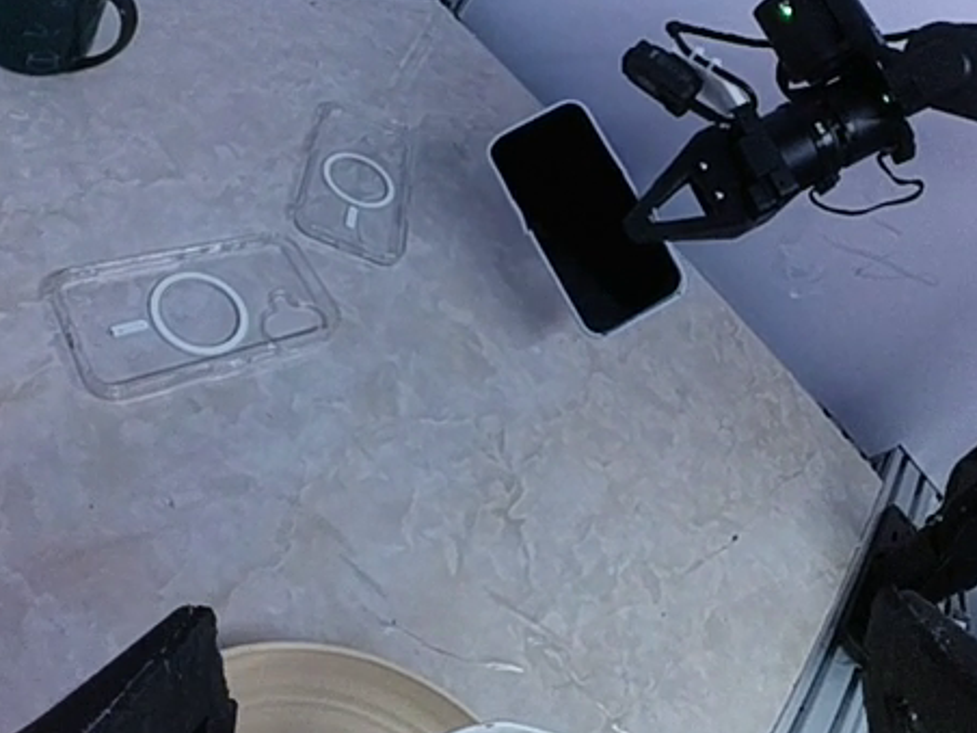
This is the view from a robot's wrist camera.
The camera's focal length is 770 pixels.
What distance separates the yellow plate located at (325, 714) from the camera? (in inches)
The yellow plate located at (325, 714) sits about 10.5 in away.
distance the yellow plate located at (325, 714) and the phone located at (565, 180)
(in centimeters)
Looks like 34.5 cm.
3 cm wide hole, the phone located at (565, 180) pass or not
no
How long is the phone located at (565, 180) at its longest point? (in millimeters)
Roughly 146 mm at its longest.
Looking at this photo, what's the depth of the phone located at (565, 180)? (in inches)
That's 19.4 in.
